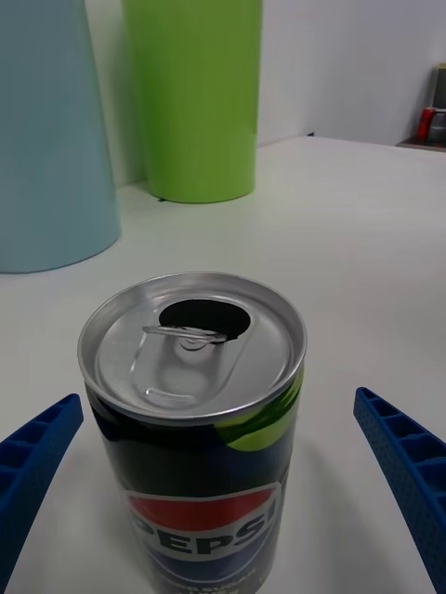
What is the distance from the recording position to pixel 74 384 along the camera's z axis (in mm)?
214

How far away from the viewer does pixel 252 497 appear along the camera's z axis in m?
0.085

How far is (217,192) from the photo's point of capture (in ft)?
1.514

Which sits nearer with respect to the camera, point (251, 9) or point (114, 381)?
point (114, 381)

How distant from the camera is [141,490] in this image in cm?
8.3

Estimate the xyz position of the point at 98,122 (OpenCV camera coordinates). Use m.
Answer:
(-0.109, -0.156, 0.320)

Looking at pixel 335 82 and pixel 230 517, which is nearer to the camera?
pixel 230 517

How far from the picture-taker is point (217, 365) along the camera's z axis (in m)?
0.080

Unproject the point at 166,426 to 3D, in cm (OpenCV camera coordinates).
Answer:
(-1.0, 2.4, 6.8)

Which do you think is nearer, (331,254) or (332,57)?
(331,254)

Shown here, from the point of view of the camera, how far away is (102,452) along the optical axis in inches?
6.96

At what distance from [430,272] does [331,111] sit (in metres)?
0.697

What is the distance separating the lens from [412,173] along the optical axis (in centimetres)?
55.7

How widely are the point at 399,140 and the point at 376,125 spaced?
22.4 centimetres

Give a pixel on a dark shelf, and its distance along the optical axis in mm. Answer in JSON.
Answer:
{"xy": [429, 139], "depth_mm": 1260}

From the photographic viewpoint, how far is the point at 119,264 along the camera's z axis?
1.102 feet

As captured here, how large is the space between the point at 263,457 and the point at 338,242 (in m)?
0.319

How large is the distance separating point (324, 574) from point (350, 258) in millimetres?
260
